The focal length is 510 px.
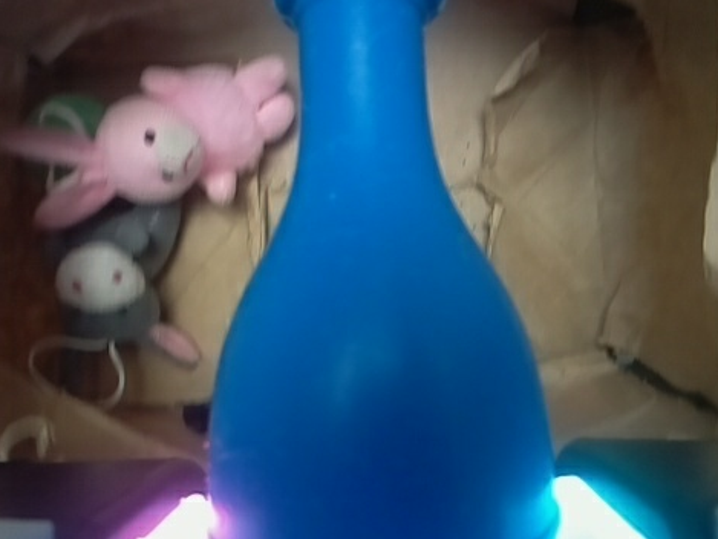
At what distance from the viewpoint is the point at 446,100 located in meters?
0.23

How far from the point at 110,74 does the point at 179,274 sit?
3.48 inches

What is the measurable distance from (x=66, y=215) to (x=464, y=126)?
0.16m

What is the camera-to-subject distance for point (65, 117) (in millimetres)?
179

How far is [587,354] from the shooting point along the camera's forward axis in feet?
0.74

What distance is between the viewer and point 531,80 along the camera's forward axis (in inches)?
8.87

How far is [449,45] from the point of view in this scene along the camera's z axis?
22.4 centimetres

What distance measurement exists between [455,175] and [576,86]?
6.6 centimetres

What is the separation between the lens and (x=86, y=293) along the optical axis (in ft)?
0.61

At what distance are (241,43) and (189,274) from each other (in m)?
0.10

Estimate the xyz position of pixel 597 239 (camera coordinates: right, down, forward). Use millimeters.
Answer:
(108, -14, 227)

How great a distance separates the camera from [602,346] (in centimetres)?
22.6

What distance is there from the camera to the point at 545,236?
0.23m

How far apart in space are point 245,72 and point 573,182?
147 millimetres

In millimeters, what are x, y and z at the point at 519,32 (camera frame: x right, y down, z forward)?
(70, -104, 224)

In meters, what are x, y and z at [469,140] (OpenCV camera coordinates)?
(0.048, -0.057, 0.226)

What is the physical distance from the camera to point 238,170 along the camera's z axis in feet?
0.68

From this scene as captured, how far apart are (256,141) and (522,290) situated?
0.13 m
